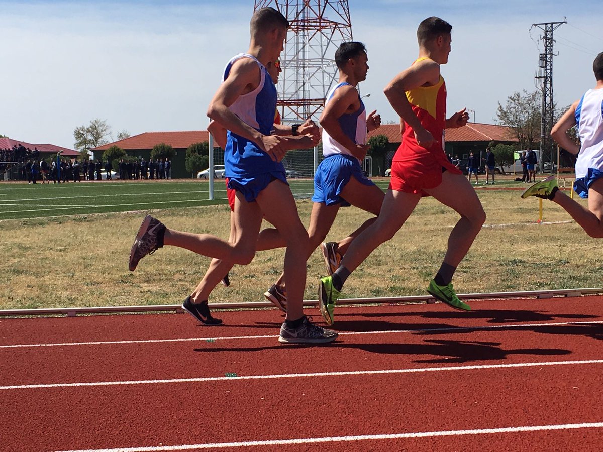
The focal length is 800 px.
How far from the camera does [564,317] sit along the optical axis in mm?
6562

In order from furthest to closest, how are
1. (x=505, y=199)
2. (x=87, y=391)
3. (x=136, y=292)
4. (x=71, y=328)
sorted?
(x=505, y=199) > (x=136, y=292) > (x=71, y=328) > (x=87, y=391)

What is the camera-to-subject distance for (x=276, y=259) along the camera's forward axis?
1107 cm

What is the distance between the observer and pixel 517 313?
6.80 metres

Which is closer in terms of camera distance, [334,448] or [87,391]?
[334,448]

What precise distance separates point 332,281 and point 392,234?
629 millimetres

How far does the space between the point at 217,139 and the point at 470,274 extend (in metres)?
4.48

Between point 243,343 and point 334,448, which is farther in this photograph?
point 243,343

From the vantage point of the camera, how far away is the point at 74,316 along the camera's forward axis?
701cm

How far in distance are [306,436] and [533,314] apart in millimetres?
3567

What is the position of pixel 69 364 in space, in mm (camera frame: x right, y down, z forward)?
(-1514, 904, 5242)

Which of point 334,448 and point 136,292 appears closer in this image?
point 334,448

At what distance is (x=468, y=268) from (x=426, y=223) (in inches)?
288

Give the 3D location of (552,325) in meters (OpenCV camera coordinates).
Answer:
(1.96, 0.77, 6.27)

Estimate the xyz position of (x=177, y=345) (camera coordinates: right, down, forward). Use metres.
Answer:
(-0.89, 0.86, 5.76)

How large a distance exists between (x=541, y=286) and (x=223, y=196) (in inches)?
979

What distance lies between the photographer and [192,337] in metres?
6.04

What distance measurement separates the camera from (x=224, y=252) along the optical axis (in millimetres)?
5621

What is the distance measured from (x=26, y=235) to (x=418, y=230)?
7405 mm

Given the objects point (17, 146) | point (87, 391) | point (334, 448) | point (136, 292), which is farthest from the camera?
point (17, 146)

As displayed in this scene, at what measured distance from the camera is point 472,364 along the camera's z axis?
16.5ft

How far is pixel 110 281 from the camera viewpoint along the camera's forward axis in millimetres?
9305

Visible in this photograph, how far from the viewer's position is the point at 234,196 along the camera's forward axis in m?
5.76
